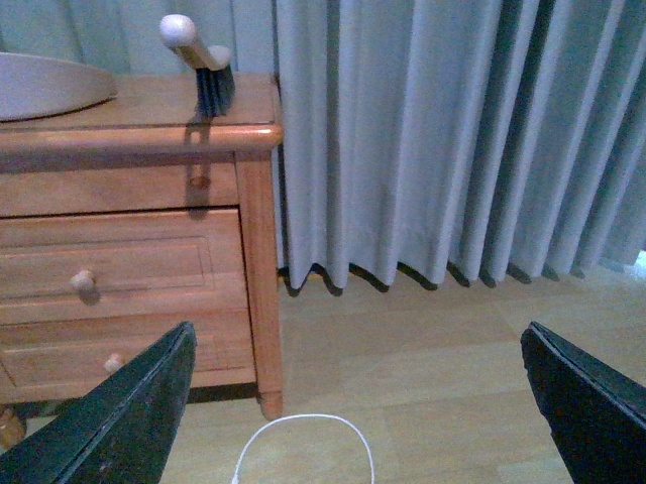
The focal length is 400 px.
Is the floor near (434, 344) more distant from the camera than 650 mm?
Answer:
yes
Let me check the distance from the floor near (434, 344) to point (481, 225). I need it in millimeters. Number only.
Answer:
287
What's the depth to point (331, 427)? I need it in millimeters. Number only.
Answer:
684
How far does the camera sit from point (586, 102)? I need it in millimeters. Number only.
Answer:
768
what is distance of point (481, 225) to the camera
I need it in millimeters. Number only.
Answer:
905
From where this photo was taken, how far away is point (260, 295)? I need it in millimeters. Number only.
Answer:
532
